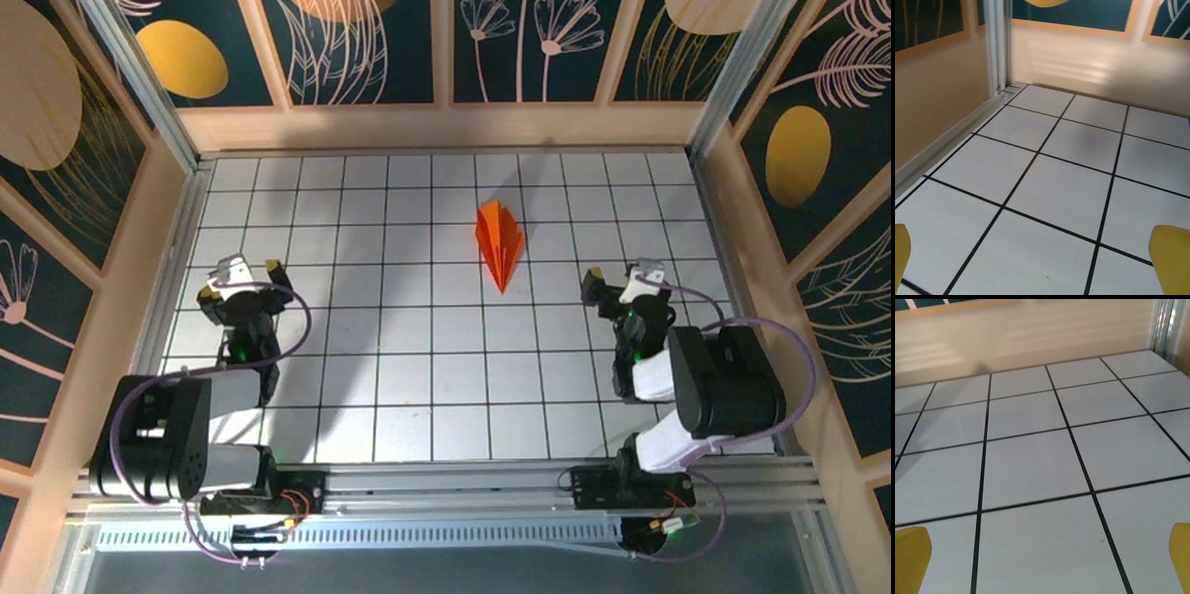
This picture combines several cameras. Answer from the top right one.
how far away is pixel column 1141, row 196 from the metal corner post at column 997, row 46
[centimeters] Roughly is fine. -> They're about 39cm apart.
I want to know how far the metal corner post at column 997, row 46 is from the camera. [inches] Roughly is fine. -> 19in, roughly.
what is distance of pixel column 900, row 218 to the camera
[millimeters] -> Estimated at 230mm.
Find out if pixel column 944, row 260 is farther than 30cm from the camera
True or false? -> False.
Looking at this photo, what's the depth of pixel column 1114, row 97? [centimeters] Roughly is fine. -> 49cm.
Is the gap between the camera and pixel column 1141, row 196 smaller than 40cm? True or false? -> True.
